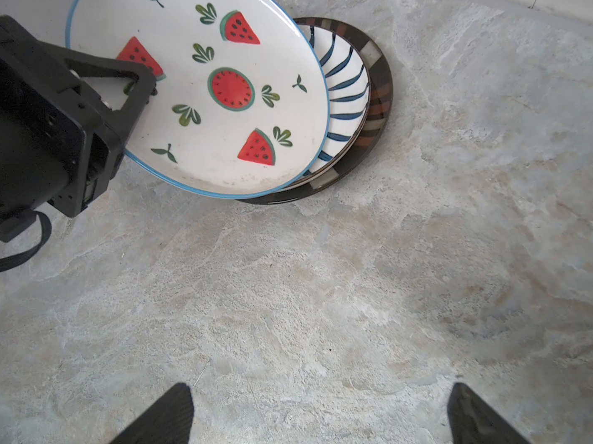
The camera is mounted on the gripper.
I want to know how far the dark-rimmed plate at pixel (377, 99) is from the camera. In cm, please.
Roughly 28.2 centimetres.
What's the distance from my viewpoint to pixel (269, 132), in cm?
Roughly 26.5 centimetres.
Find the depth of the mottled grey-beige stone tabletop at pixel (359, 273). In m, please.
Roughly 0.244 metres.
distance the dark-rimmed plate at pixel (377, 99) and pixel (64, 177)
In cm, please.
Roughly 25.7 centimetres.
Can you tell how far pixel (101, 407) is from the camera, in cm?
Roughly 26.3 centimetres.
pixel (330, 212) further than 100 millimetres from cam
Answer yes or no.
Yes.
